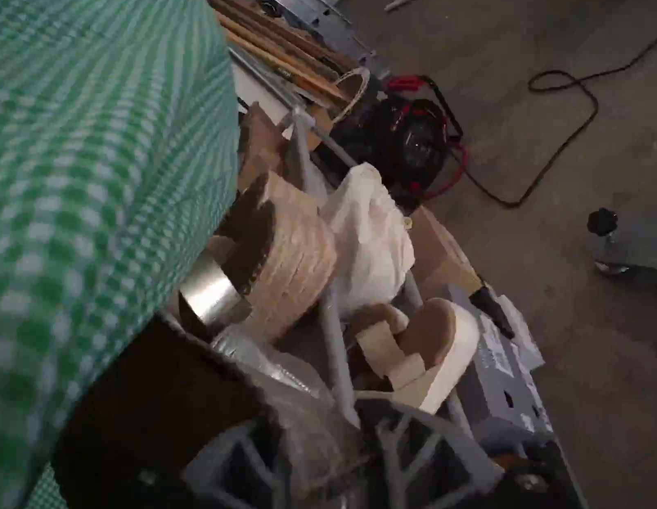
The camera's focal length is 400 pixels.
The surface at (252, 139) nearer to the lens than the surface at (474, 101)?
Yes.
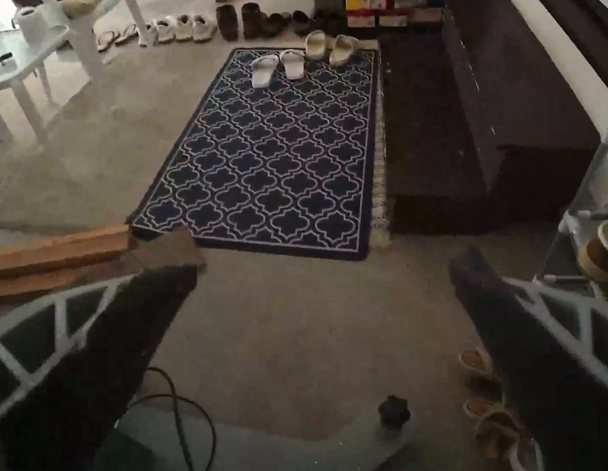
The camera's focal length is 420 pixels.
The surface at (462, 90) nearer to the lens than the surface at (203, 43)?
Yes.
